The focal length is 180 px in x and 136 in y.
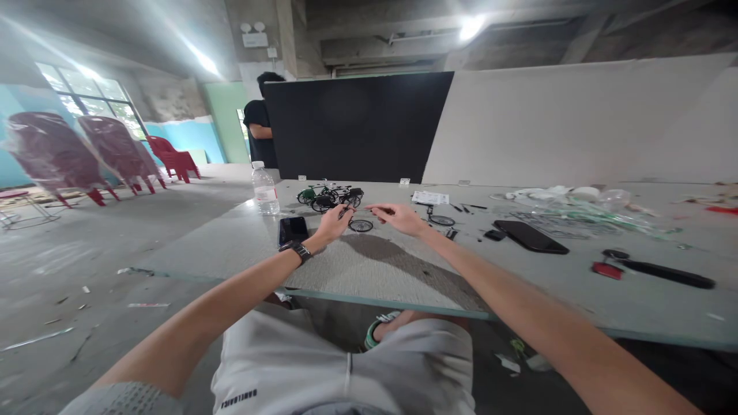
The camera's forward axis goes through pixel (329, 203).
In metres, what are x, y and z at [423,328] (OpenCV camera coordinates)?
(0.231, 0.406, 0.439)

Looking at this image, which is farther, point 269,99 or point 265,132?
point 265,132

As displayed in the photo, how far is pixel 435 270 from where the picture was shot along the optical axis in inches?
13.72

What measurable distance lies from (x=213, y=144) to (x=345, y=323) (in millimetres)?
6783

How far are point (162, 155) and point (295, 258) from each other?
464.9 cm

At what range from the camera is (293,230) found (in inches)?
31.15

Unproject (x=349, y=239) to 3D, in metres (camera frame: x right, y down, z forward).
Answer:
(0.052, 0.118, 0.450)

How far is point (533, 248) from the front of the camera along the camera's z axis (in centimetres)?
41.4

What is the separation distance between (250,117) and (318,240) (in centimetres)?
131.0

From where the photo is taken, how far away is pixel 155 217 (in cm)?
200.6

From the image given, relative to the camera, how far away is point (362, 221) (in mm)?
528

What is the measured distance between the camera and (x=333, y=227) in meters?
0.387

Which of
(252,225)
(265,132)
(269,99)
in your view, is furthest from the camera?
(265,132)

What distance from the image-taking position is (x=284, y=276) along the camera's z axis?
312 millimetres

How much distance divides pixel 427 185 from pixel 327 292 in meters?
0.882

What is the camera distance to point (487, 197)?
75.6cm

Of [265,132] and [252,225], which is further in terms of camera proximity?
[265,132]

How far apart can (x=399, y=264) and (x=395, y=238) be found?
106 mm

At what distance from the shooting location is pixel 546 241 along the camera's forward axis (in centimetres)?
43.3

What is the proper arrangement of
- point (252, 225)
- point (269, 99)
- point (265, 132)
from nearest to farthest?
point (252, 225), point (269, 99), point (265, 132)

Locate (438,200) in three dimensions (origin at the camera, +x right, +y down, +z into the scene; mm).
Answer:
(434, -18, 706)

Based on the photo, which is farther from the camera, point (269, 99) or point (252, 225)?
point (269, 99)

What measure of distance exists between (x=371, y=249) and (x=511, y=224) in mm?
441
